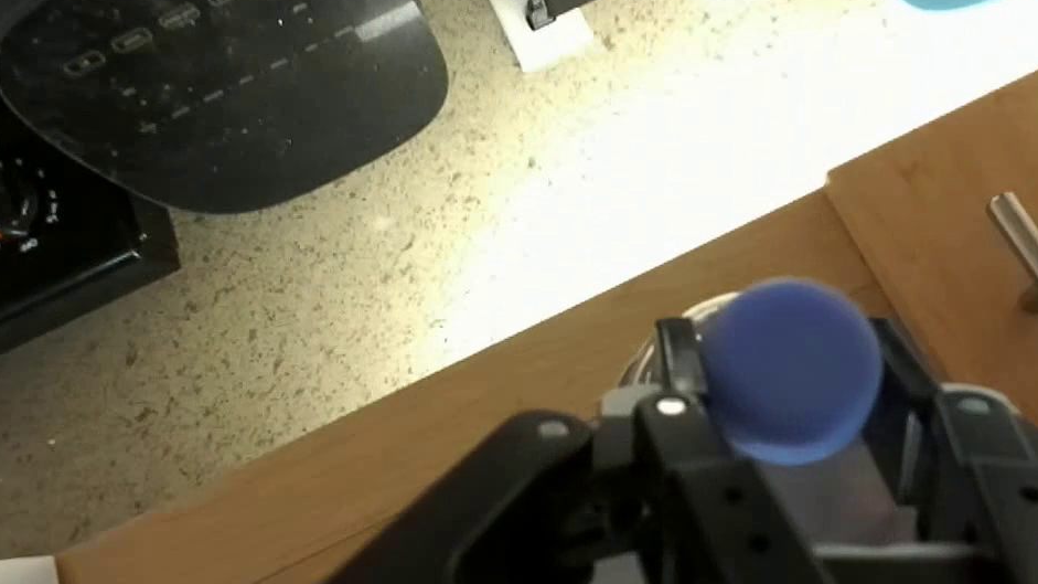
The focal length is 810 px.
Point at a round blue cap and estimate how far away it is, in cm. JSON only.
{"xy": [792, 362], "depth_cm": 14.7}
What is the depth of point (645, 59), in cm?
72.1
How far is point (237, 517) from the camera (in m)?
0.358
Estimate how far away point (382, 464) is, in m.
0.356
